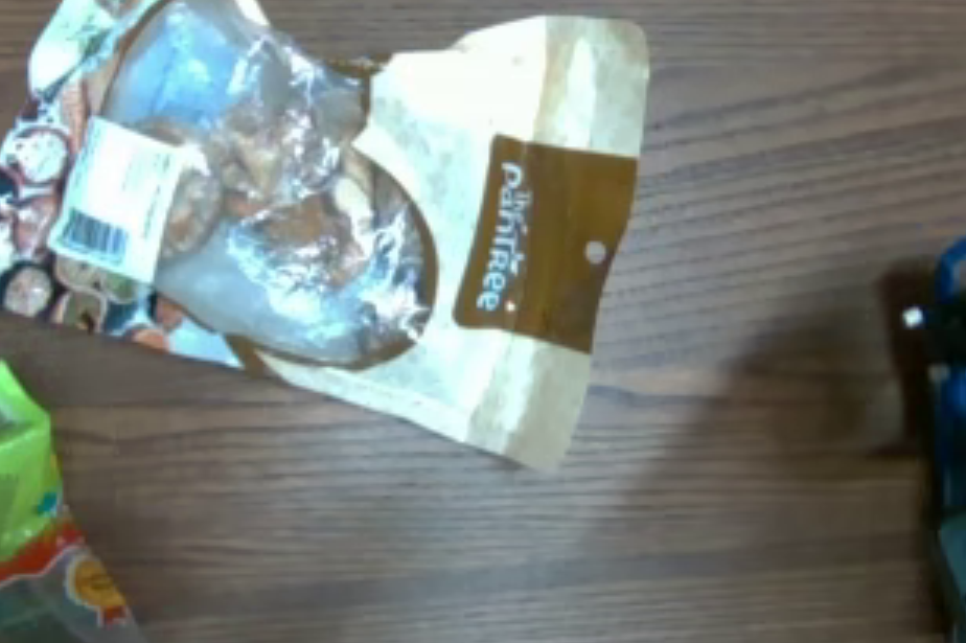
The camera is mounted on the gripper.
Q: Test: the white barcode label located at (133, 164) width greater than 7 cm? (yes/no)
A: No.
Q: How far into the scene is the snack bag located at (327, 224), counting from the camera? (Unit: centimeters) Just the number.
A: 35.5
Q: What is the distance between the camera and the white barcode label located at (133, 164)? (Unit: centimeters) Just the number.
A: 33.9
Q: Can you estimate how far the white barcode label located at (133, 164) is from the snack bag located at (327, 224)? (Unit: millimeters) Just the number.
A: 67
